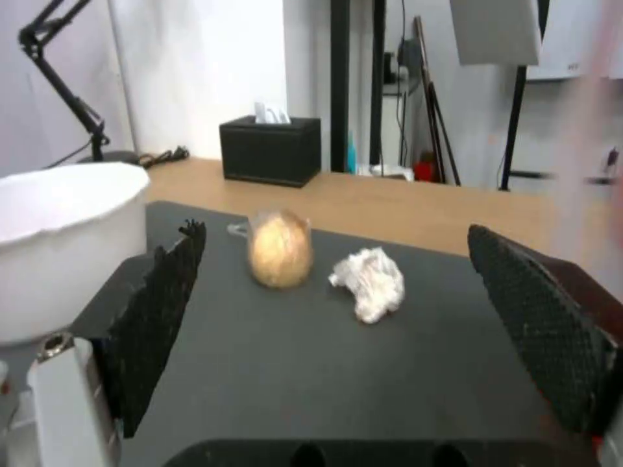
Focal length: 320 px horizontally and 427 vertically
| measured depth of the black tissue box | 677 millimeters |
| distance camera to the white bowl | 294 millimeters |
| the black tissue box tip-to-tip length | 226 millimeters |
